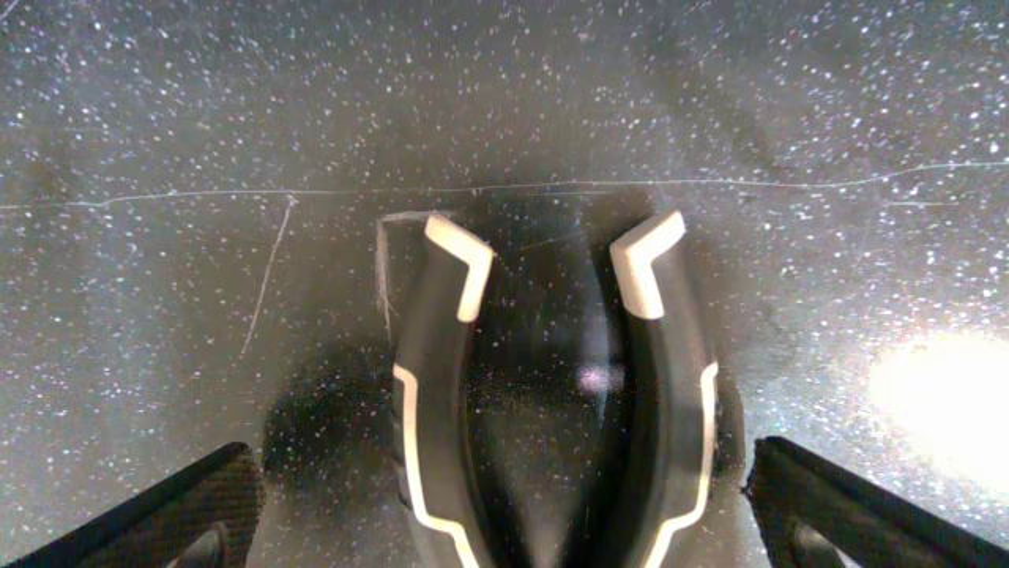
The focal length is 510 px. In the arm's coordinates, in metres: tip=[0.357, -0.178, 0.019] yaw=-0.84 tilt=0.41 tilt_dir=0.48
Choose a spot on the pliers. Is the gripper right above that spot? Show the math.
Pliers: pixel (670, 452)
Where the gripper would land: (493, 467)
Offset right in the image ≈ 0.029 m
Offset up in the image ≈ 0.009 m
Image right, in the arm's axes = (cos(yaw), sin(yaw)) = (cos(-0.84), sin(-0.84)) = (0.667, -0.745)
Image up, in the arm's axes = (-sin(yaw), cos(yaw)) = (0.745, 0.667)
Move = offset right × image right + offset up × image up = 0.029 × (0.667, -0.745) + 0.009 × (0.745, 0.667) = (0.026, -0.016) m
Target = tip + move = (0.357, -0.178) + (0.026, -0.016) = (0.383, -0.194) m
Distance to move = √(0.026² + (-0.016)²) = 0.031 m
Lined up (within 0.02 m)? 0.031 ≥ 0.02, so no
